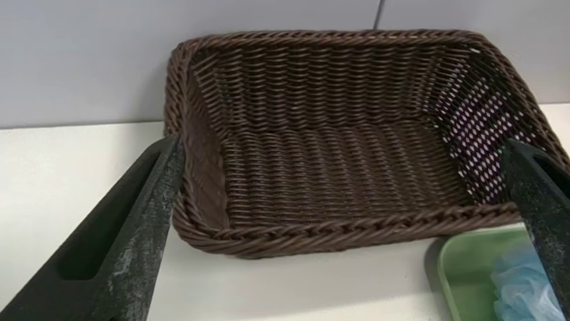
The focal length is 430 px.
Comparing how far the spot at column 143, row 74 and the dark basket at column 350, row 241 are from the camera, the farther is the spot at column 143, row 74.
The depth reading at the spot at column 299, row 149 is 41.7 cm.
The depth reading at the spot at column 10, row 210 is 37.5 cm.
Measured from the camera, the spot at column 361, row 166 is 41.0 cm away.
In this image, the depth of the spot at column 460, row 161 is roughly 41.0 cm.
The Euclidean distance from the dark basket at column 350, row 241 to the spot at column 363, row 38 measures 19.7 cm.
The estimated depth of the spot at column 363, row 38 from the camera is 37.6 cm.
